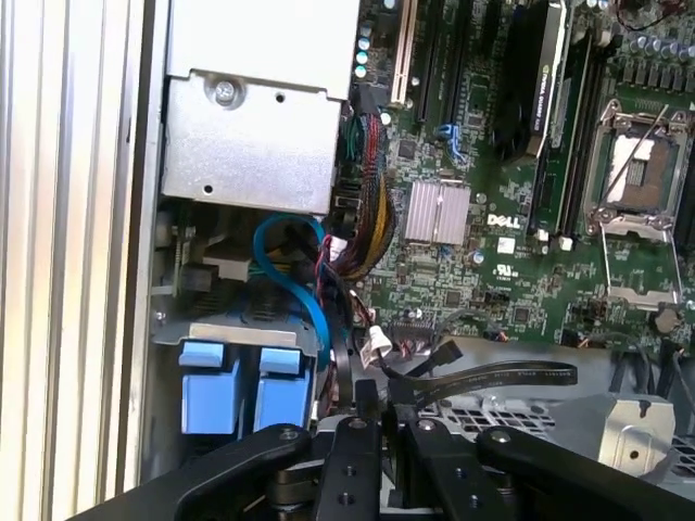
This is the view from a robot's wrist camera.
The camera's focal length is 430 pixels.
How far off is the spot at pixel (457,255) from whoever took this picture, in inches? 12.7
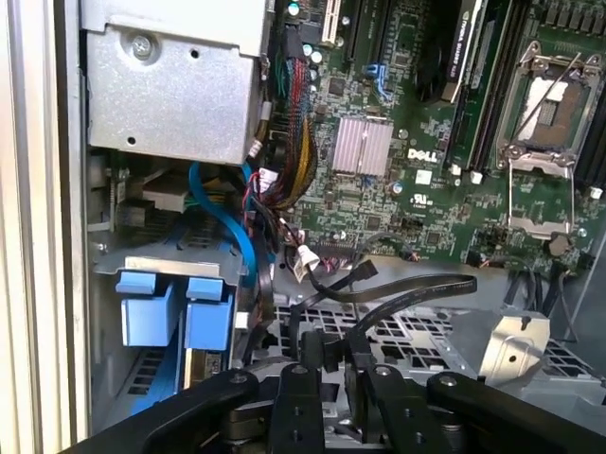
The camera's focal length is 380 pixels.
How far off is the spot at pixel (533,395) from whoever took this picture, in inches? 11.6
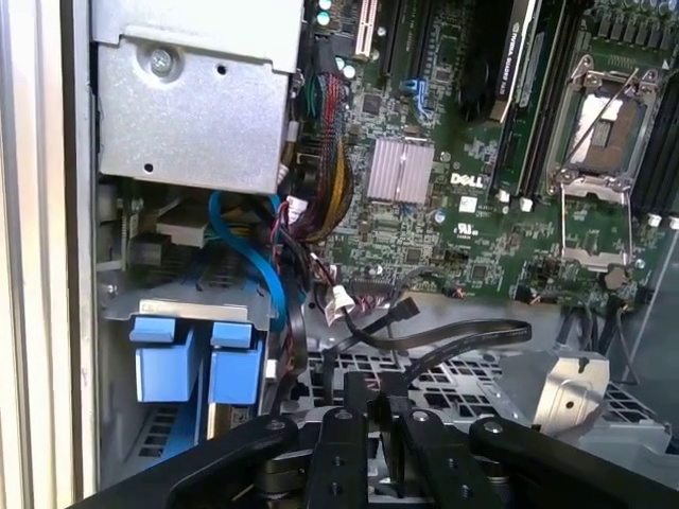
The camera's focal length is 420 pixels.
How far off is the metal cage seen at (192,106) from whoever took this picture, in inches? 5.7
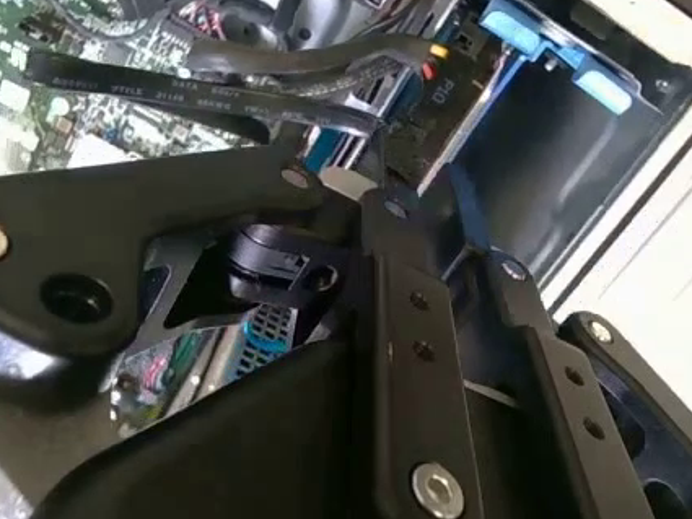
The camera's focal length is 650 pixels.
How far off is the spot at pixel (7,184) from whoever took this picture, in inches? 3.1
